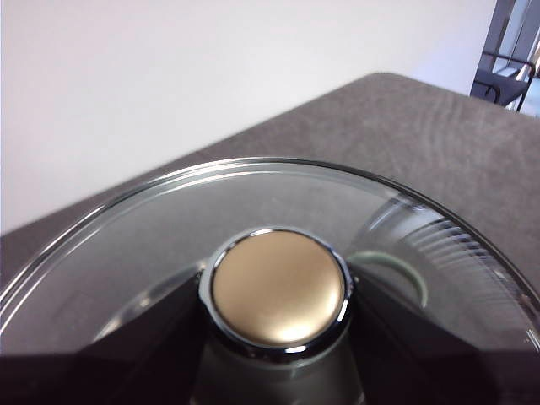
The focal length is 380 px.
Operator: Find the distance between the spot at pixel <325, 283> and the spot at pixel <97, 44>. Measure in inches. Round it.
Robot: ~20 in.
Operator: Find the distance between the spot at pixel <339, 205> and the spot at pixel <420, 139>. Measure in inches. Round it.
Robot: ~22 in.
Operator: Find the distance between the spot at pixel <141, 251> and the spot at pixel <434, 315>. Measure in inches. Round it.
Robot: ~5 in.
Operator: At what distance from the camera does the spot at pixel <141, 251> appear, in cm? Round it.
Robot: ~17 cm.
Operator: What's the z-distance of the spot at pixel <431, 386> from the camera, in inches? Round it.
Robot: ~3 in.
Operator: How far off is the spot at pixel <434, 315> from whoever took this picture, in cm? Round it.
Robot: ~15 cm.
